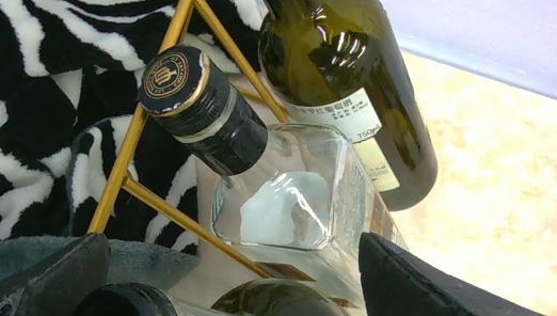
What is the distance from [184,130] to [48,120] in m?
0.163

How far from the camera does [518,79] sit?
55.4cm

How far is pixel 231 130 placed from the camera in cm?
16.7

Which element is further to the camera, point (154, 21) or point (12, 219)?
point (154, 21)

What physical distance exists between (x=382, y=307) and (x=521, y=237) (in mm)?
415

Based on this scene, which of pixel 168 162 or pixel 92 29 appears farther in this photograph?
pixel 168 162

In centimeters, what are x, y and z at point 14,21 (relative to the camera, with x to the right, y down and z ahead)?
(-17.1, -8.9, 28.7)

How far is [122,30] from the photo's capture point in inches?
12.03

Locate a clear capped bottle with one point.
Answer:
[283, 196]

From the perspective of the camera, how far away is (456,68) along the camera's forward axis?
1.707 feet

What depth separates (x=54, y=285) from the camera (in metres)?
0.102

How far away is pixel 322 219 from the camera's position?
0.684 ft

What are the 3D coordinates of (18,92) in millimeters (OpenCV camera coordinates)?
(-164, -42, 277)

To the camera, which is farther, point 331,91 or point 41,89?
point 41,89

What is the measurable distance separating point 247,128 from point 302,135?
0.057 meters

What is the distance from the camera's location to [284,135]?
0.724ft

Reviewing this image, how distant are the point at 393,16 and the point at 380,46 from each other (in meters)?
0.250

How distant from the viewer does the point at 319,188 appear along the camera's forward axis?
0.211 m
